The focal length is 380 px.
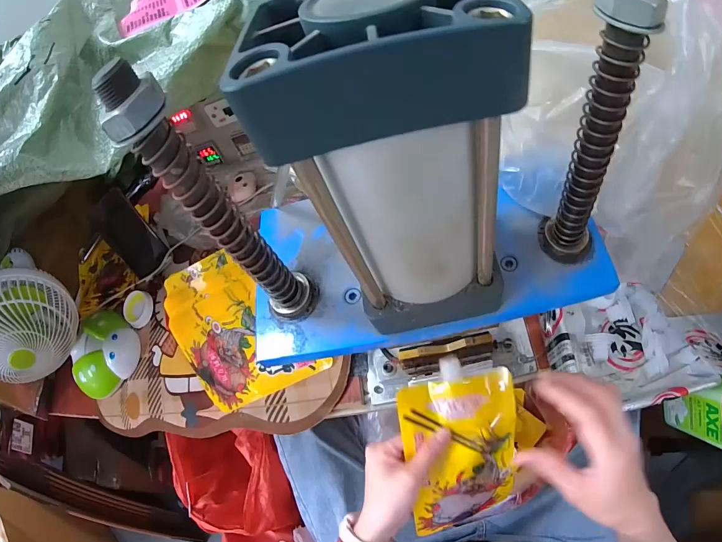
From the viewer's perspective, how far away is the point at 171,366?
0.532 metres

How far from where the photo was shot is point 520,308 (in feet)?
0.685

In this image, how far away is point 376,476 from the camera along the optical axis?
1.063 feet

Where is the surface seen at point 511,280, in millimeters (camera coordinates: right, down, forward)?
(90, 6, 216)

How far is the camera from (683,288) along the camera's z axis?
25.8 centimetres

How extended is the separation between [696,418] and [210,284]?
2.258 feet

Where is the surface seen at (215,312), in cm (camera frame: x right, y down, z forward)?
(-19.4, 5.4, 47.7)

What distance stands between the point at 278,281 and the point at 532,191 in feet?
0.530

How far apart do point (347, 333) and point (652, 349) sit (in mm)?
363

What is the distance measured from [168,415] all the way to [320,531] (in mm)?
280

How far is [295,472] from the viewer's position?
19.28 inches

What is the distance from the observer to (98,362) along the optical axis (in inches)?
21.00

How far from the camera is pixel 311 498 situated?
0.465 meters

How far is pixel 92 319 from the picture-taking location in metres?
0.562

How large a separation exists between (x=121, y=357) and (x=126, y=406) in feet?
0.269

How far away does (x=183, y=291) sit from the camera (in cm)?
48.6

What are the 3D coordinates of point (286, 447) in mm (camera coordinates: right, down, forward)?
(-116, 255, 507)
